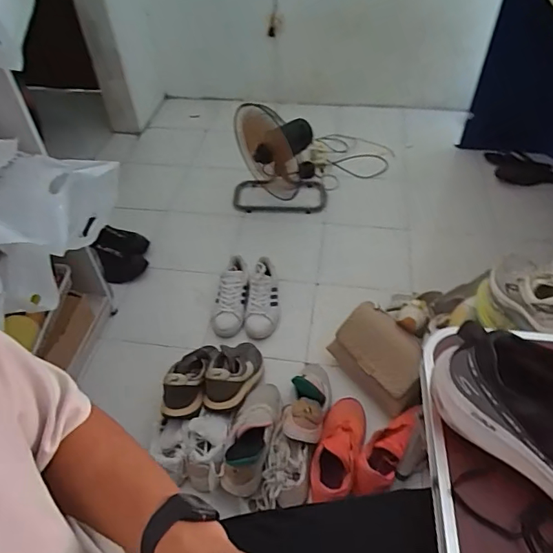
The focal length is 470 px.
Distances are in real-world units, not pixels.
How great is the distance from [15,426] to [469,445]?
418 millimetres

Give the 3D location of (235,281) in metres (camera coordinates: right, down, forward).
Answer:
(-0.119, 0.016, 1.350)

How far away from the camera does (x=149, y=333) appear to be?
133.1 centimetres

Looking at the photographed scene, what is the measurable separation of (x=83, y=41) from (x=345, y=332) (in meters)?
1.525

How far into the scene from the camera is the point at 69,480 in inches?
14.80

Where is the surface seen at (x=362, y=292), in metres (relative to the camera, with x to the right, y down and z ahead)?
(0.261, 0.050, 1.422)

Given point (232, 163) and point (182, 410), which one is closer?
point (182, 410)

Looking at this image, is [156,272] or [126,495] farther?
[156,272]

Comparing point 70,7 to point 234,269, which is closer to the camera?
point 234,269

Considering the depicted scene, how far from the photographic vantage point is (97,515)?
365mm

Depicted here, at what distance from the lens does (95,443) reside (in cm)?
40.7

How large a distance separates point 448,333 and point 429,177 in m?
1.341

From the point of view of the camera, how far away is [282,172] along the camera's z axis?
67.42 inches

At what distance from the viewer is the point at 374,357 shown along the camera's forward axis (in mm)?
1139

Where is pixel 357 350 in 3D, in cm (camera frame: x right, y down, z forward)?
(20.2, 18.5, 116.5)

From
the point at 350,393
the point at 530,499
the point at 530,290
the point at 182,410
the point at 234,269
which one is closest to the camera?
the point at 530,499

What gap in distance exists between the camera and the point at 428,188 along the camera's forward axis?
176.3 cm

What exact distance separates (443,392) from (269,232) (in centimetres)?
127.5

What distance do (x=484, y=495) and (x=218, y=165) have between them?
5.206 feet

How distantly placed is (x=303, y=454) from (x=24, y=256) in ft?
2.289

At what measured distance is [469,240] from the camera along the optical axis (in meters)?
1.682

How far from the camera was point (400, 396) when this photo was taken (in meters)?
1.105

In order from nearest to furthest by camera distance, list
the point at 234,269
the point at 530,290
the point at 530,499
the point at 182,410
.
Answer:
the point at 530,499
the point at 530,290
the point at 182,410
the point at 234,269
